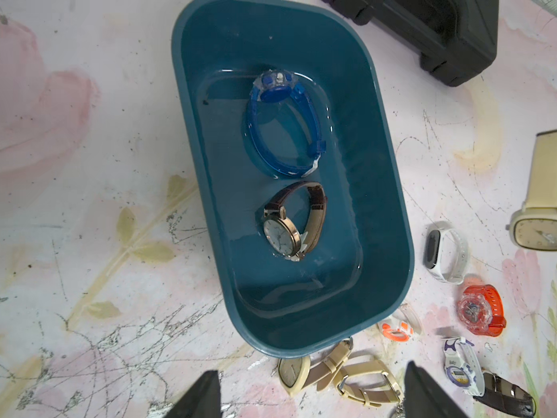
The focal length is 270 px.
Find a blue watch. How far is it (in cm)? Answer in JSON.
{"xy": [275, 85], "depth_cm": 22.8}
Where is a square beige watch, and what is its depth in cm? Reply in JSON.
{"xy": [544, 226], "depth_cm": 16.9}
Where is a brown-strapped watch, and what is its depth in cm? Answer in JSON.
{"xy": [294, 245], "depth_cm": 22.3}
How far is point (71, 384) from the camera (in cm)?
18.2
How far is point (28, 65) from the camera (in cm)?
18.7
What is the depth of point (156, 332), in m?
0.206
